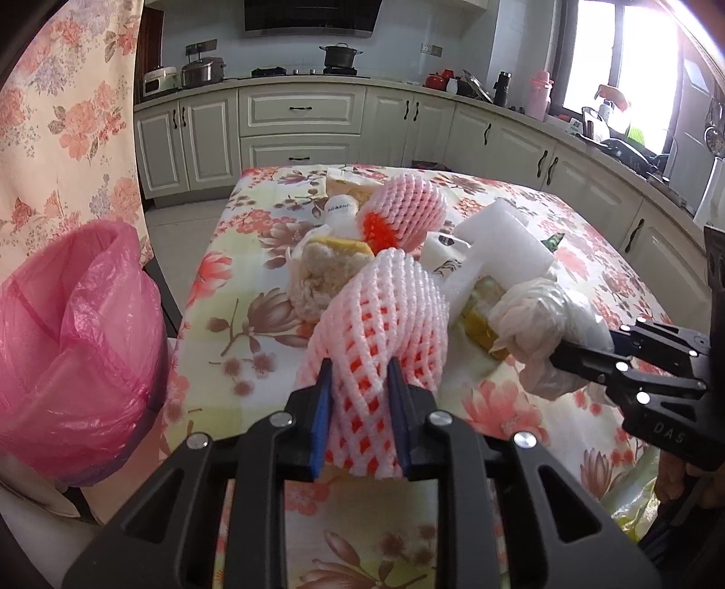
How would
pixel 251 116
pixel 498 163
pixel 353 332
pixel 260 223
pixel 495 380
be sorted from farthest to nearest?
pixel 251 116, pixel 498 163, pixel 260 223, pixel 495 380, pixel 353 332

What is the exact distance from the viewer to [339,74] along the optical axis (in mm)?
1303

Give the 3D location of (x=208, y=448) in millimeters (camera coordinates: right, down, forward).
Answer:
(-44, 43, 63)

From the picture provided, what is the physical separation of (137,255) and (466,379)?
0.931 ft

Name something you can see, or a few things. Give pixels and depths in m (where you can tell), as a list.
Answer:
- pink foam fruit net [385, 326]
- small white bottle [340, 213]: 0.307 m
- pink bag [77, 340]
- white bag [544, 317]: 0.130 m
- floral tablecloth [227, 317]: 0.222 m

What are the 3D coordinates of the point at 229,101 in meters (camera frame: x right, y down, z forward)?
(-0.755, -1.135, 1.175)

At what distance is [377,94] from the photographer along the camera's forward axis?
4.336 feet

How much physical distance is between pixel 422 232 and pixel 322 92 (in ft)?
5.035

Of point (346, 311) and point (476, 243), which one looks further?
point (476, 243)

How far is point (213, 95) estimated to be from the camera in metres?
1.122

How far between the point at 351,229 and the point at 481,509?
0.892 feet

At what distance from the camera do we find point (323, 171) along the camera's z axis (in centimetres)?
47.0

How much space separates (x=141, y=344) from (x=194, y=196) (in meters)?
1.853

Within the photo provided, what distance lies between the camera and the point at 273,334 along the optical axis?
0.217 m

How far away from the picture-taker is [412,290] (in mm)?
142

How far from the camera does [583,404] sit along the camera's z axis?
18.7 centimetres

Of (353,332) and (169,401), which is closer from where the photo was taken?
(353,332)

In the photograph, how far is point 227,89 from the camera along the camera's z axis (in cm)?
112.1
